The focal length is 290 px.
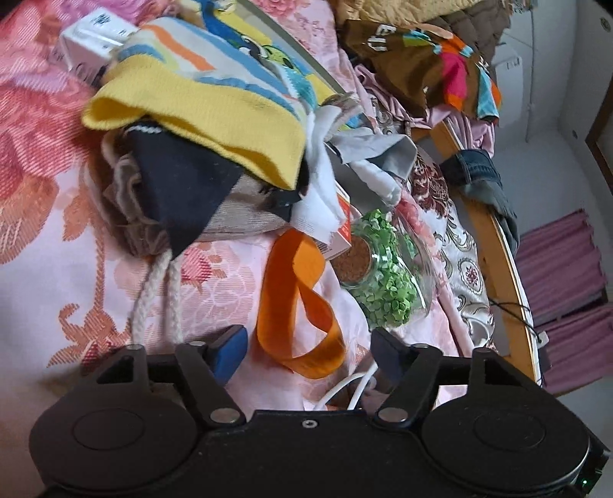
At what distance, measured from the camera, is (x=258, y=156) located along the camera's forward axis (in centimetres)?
11.1

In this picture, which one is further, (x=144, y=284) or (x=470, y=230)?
(x=470, y=230)

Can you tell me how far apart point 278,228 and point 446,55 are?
73.6 centimetres

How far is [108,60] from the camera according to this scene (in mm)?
93

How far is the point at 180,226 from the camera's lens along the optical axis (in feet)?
0.29

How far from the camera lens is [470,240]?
1.764 ft

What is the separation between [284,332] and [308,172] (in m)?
0.09

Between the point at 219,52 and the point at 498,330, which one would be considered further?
the point at 498,330

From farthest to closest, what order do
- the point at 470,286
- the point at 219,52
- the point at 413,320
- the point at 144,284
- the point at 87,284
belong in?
the point at 470,286, the point at 413,320, the point at 219,52, the point at 144,284, the point at 87,284

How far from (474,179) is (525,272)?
241.4cm

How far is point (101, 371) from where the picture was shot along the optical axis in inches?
2.74

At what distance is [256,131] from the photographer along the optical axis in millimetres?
110

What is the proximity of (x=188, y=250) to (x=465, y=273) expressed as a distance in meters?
0.52

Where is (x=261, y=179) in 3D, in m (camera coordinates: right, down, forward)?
(-0.023, -0.039, 0.126)

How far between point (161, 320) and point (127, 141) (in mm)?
72

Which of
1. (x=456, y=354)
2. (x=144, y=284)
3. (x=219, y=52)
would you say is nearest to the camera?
(x=144, y=284)

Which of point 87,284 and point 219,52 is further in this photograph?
point 219,52

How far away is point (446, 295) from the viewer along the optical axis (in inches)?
16.55

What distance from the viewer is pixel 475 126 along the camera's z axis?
68.2 centimetres

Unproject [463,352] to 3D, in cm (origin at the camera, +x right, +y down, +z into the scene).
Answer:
(25.1, 14.5, 40.9)

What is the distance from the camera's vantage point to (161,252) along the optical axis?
95 millimetres

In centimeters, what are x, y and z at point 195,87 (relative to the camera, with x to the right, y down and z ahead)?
(-4.7, -7.3, 9.5)

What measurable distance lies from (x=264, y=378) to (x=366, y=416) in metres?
0.10
